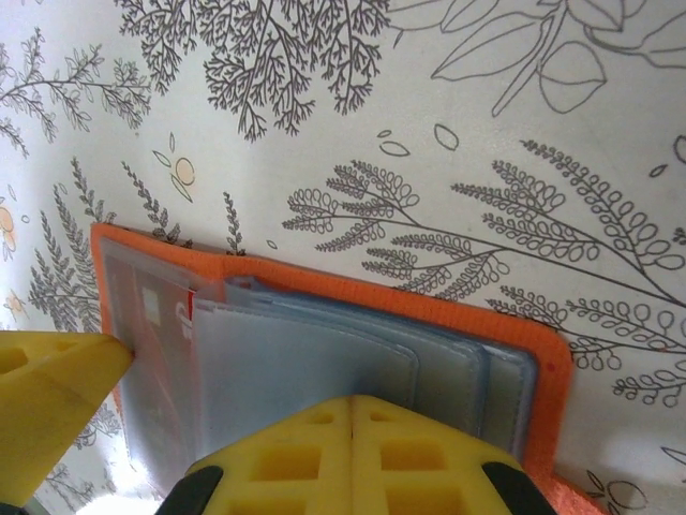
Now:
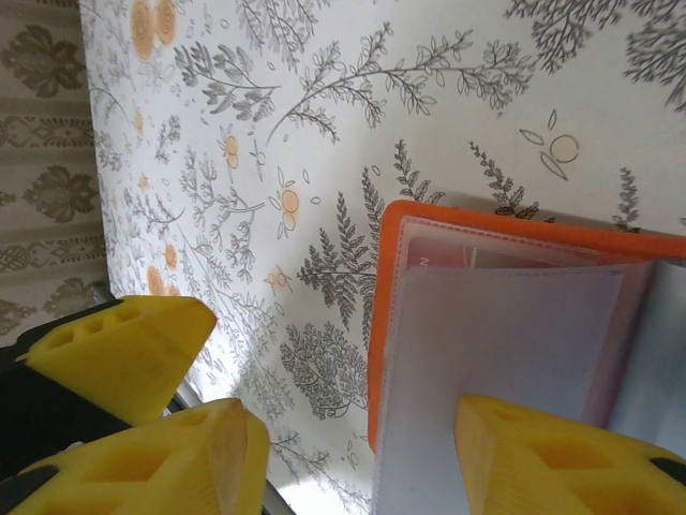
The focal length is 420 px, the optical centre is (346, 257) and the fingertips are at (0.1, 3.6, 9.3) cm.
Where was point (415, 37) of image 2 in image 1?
[62, 46]
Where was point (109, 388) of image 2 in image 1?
out of view
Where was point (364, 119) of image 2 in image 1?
[43, 133]
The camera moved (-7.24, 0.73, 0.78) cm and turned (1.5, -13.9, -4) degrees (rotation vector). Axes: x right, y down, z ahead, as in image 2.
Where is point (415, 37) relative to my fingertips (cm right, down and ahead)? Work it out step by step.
Match in image 1: (62, 46)
Lens distortion: small
Corrected for the turn = (62, 46) rotated by (-1.5, 13.9, 4) degrees = (206, 69)
Disparity in x = 206 - 415 = -209 px
Pixels from centre = 206 - 346 = -140 px
Depth = (focal length * move right - pixels from centre * move ahead) / disparity = (420 * (-7.24) - (-140) * 0.78) / (-209) = (-3040.8 - (-109.2)) / (-209) = -2931.6 / (-209) = 14.0 cm
Right of the camera = (x - centre x) * depth / focal length = (415 - 346) * 14.0 / 420 = 2.3 cm
Down from the camera = (y - centre y) * depth / focal length = (37 - 257) * 14.0 / 420 = -7.3 cm
Offset = (right, down, depth) - fingertips = (2.3, -7.3, 14.0) - (0.1, 3.6, 9.3) = (2.2, -10.9, 4.7) cm
Between the fingers? no
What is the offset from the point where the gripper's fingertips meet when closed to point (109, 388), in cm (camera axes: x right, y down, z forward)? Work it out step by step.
Match in image 1: out of view, so can't triangulate
Depth by eye ~ 16.2 cm
Right of the camera = (x - centre x) * depth / focal length = (109 - 346) * 16.2 / 420 = -9.1 cm
Down from the camera = (y - centre y) * depth / focal length = (388 - 257) * 16.2 / 420 = 5.1 cm
Offset = (right, down, depth) - fingertips = (-9.1, 5.1, 16.2) - (0.1, 3.6, 9.3) = (-9.2, 1.5, 6.9) cm
Between the fingers? no
